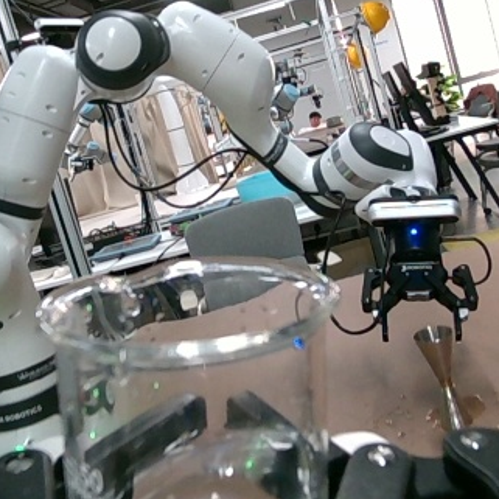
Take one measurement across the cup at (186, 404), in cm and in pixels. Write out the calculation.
True size: about 4.5 cm
Edge pixels: (61, 404), (325, 404)
Size in pixels = 325 - 61 = 264 px
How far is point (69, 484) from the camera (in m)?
0.10
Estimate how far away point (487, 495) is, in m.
0.09
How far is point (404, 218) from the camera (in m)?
0.86
